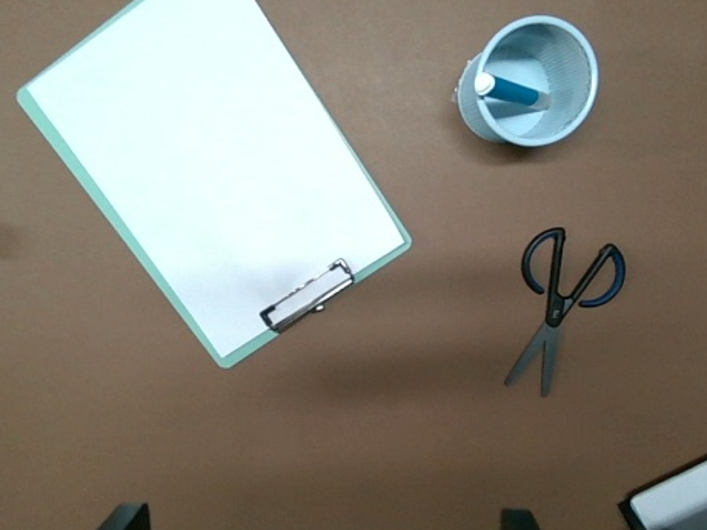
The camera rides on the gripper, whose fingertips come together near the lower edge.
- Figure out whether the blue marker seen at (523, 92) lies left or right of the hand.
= right
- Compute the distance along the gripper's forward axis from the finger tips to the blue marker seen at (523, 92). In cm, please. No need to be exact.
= 33
